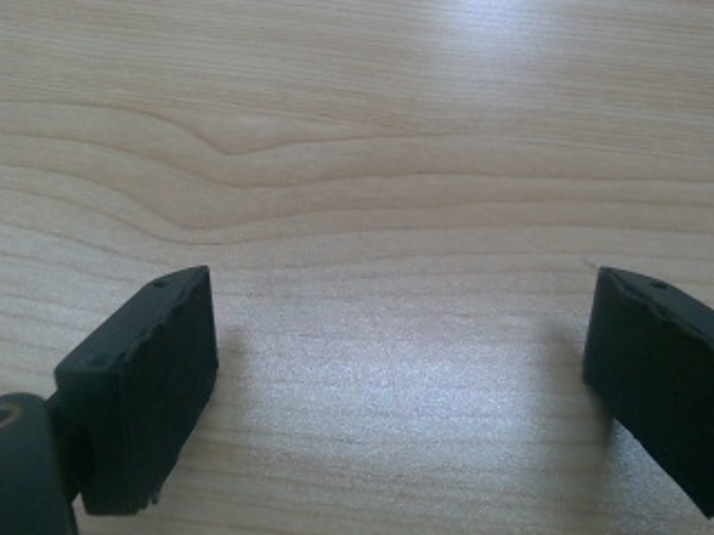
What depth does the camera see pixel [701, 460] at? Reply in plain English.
I'd say 6.5 centimetres.

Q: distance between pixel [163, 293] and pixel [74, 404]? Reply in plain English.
The distance is about 2.3 centimetres.

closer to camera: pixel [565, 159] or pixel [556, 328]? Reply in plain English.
Pixel [556, 328], it seems.

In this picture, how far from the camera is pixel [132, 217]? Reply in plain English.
Close to 12.3 centimetres.

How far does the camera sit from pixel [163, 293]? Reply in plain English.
Roughly 7.9 centimetres from the viewpoint.

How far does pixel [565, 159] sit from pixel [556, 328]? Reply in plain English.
The distance is about 5.0 centimetres.

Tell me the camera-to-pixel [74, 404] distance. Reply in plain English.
It's about 6.1 centimetres away.

